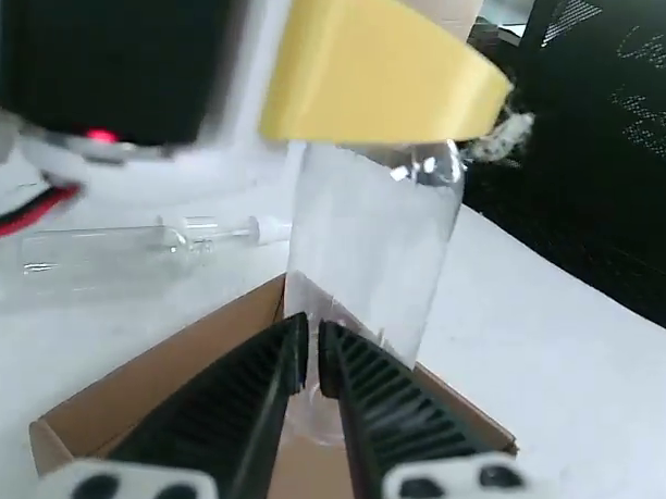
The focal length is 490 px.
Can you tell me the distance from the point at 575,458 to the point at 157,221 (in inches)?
12.75

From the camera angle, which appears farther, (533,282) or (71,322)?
(533,282)

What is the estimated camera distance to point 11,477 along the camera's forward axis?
0.737 ft

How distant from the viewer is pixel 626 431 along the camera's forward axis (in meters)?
0.31

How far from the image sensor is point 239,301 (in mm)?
279

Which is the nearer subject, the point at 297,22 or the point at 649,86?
the point at 297,22

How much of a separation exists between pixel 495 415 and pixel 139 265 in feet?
0.83

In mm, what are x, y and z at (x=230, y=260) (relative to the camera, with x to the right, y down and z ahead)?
(-75, 8, 359)

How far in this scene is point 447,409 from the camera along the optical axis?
9.4 centimetres

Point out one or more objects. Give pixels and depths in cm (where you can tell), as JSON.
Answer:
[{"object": "cardboard box", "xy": [149, 387], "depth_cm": 25.3}, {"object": "bottle", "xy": [365, 275]}]

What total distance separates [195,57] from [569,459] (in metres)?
0.30

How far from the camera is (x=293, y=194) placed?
441 mm

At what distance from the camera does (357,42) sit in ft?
0.30

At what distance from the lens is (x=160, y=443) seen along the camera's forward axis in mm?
85

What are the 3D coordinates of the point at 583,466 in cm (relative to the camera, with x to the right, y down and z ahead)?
(14.8, 12.8, 28.7)

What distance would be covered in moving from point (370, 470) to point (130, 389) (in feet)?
0.65

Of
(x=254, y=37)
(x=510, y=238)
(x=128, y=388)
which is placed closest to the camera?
(x=254, y=37)

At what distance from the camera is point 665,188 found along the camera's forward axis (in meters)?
0.54
